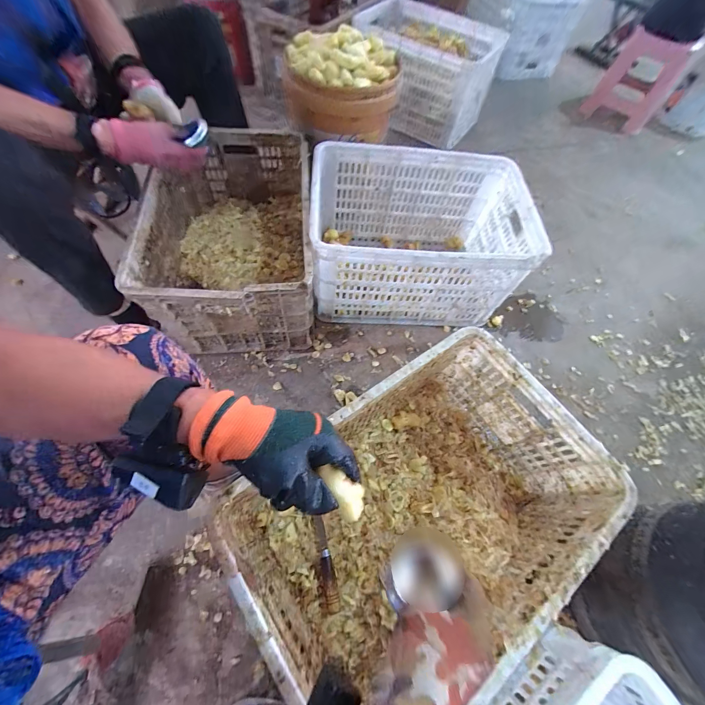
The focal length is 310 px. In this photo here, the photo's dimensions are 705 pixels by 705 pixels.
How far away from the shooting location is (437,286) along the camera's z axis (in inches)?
29.03

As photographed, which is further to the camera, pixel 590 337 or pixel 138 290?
pixel 590 337

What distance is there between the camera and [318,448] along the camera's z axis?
0.820ft

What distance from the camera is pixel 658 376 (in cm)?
86.8

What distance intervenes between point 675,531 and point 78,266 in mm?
1018

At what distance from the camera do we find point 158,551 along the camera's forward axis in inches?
23.37

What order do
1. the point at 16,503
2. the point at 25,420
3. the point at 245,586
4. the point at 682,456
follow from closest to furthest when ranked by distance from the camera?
the point at 25,420, the point at 16,503, the point at 245,586, the point at 682,456

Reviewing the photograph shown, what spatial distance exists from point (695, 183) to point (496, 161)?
49.49 inches

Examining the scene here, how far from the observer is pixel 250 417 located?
0.240 meters

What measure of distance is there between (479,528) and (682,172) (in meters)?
1.880

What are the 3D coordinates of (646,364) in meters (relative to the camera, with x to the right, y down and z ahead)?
(0.840, 0.035, 0.882)

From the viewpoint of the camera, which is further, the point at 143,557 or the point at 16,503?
the point at 143,557

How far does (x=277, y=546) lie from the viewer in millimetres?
574

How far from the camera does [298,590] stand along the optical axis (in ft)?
1.767

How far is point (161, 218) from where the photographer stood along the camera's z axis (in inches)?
28.08

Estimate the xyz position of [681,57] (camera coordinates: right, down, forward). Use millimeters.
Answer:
(1421, -1275, 1337)

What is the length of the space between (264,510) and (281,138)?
88.6cm

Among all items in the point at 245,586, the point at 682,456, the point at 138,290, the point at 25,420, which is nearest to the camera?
the point at 25,420

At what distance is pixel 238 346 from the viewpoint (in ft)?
2.524

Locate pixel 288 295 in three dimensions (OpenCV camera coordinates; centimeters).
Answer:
(-12.5, -11.1, 60.5)

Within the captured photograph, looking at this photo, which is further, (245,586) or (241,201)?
(241,201)

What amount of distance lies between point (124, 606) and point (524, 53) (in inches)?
102.21

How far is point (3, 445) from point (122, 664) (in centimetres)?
48.1
